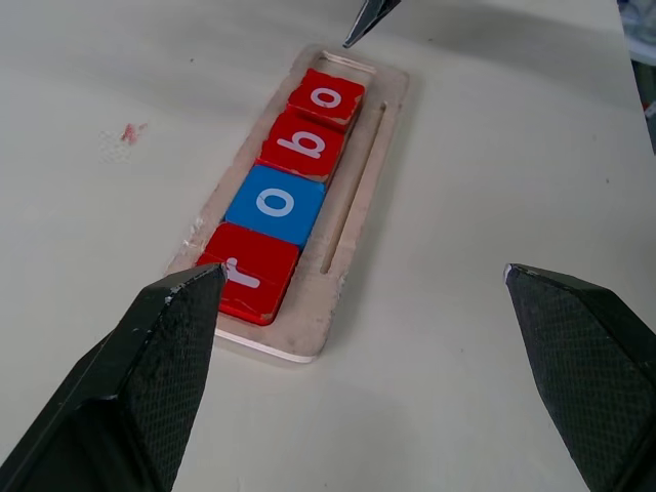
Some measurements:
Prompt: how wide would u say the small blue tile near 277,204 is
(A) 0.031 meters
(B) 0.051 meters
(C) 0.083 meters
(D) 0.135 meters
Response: A

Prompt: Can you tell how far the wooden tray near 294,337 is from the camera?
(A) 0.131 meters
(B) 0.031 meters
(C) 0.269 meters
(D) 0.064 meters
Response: A

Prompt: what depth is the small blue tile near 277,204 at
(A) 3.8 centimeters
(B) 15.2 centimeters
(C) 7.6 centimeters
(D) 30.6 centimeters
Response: B

